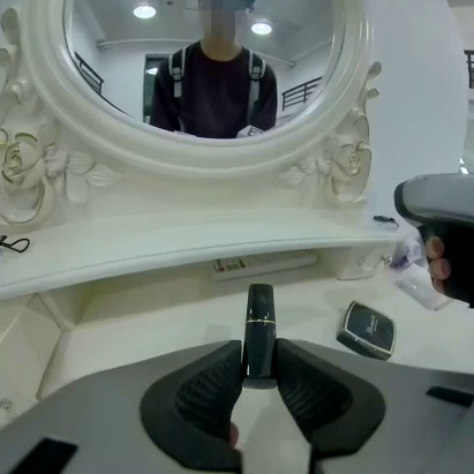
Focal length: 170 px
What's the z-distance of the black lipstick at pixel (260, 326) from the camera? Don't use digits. Eleven centimetres
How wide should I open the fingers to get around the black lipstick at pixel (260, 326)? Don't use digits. Two centimetres
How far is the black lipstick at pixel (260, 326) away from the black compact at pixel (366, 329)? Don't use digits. Fourteen centimetres
